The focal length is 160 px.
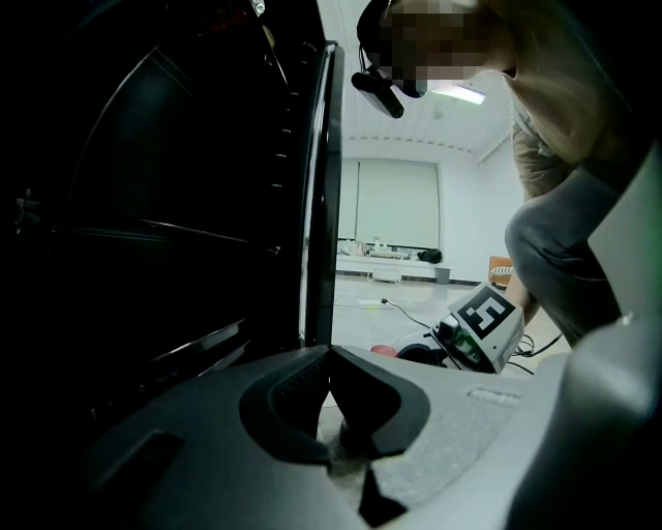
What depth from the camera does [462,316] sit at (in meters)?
0.14

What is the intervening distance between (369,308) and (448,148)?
4483mm

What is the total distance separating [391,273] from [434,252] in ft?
4.32

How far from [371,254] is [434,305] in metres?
2.00

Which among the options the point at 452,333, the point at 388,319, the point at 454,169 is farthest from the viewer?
the point at 454,169

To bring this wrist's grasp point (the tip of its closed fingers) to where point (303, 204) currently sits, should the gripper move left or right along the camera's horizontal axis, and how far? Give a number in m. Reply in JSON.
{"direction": "left", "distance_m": 0.065}

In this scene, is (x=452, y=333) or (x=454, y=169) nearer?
(x=452, y=333)

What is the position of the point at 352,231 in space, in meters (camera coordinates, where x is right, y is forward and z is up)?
(0.437, 3.447, 0.794)

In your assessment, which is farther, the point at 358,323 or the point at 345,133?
the point at 345,133

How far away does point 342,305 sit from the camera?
922 millimetres

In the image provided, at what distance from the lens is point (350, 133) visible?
282.4 centimetres

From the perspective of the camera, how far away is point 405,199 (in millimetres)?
3228

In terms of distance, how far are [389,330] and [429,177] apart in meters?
4.04

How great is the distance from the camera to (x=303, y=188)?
28.6 cm

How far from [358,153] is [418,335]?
4.06 metres

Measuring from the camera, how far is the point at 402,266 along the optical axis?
297.3 cm

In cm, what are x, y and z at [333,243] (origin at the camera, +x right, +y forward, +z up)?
(0.2, 31.3, 4.6)

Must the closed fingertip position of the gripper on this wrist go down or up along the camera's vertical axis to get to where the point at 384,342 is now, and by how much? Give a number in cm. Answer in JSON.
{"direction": "down", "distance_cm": 20.3}

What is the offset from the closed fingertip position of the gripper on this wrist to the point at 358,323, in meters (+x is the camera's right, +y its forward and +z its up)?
(0.104, 0.544, -0.195)

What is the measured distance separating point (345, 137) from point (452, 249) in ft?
11.44

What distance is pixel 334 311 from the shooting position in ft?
2.67

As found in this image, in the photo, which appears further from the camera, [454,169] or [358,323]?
[454,169]

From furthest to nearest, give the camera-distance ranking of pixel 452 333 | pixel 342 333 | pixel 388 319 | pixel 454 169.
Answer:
1. pixel 454 169
2. pixel 388 319
3. pixel 342 333
4. pixel 452 333

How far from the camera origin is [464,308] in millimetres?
149

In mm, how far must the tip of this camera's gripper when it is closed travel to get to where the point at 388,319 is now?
692

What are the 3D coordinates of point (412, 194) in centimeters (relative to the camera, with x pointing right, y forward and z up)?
(183.1, 319.5, 167.7)

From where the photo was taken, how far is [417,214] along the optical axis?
3.20m
